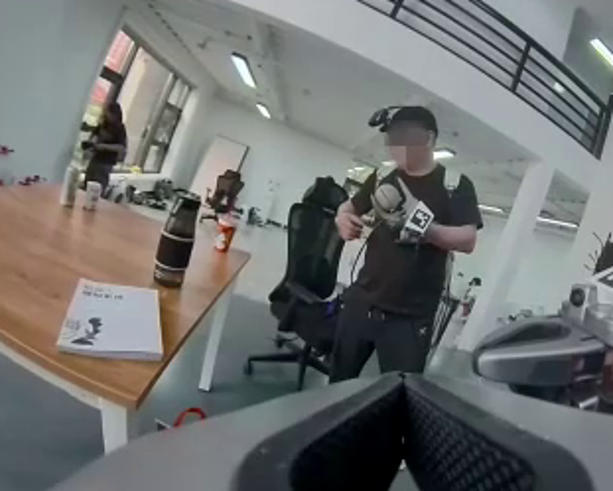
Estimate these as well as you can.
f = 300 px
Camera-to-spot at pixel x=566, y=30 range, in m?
2.30
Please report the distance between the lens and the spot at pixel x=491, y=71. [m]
2.43
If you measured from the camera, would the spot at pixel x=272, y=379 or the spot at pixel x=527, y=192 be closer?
spot at pixel x=272, y=379
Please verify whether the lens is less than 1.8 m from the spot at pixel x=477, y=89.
no
